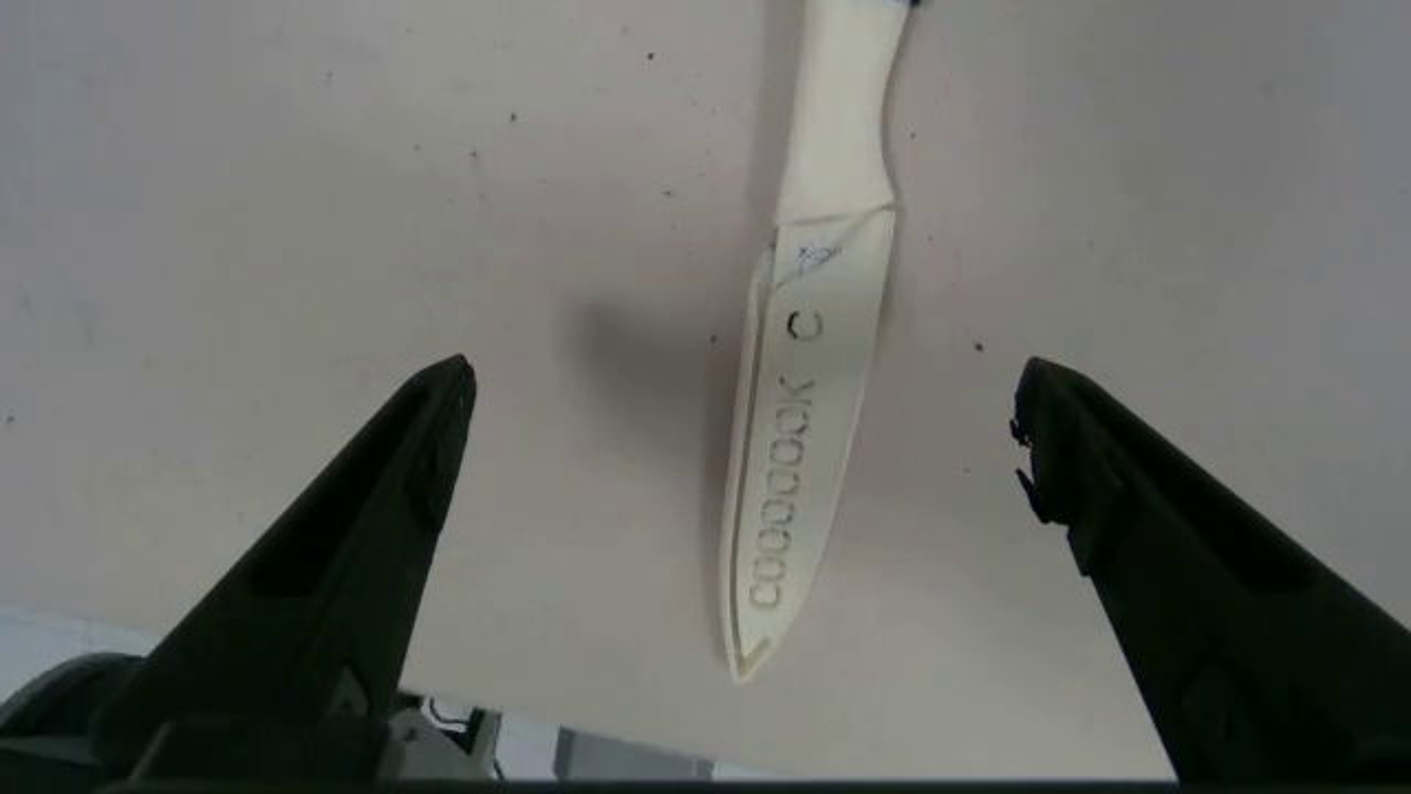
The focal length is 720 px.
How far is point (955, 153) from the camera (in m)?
0.143
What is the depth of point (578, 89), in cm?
14.5
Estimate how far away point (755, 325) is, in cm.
15.0
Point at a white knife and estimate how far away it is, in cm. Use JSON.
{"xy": [821, 274], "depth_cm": 14.4}
